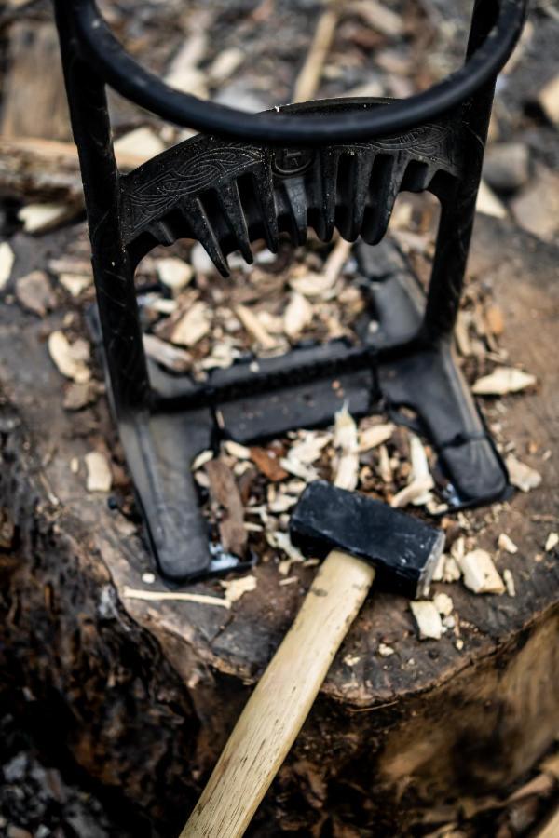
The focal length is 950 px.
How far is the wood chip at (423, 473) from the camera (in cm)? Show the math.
Opposite edges: (415, 435), (424, 505)
Actual span ≈ 15.2 cm
Apparent span = √((424 − 415)² + (505 − 435)²) = 71 px
Distance = focal length × actual span / apparent span = 950 × 15.2 / 71 = 203.4 cm
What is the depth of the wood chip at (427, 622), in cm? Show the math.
Opposite edges: (422, 601), (434, 640)
Actual span ≈ 7.9 cm
Apparent span = √((434 − 422)² + (640 − 601)²) = 41 px
Distance = focal length × actual span / apparent span = 950 × 7.9 / 41 = 183.0 cm
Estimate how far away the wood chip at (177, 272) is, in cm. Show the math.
Opposite edges: (156, 272), (193, 272)
Actual span ≈ 9.2 cm
Apparent span = 193 − 156 = 37 px
Distance = focal length × actual span / apparent span = 950 × 9.2 / 37 = 236.2 cm
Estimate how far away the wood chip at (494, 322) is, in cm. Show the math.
Opposite edges: (492, 303), (499, 336)
Actual span ≈ 8.1 cm
Apparent span = √((499 − 492)² + (336 − 303)²) = 34 px
Distance = focal length × actual span / apparent span = 950 × 8.1 / 34 = 226.3 cm
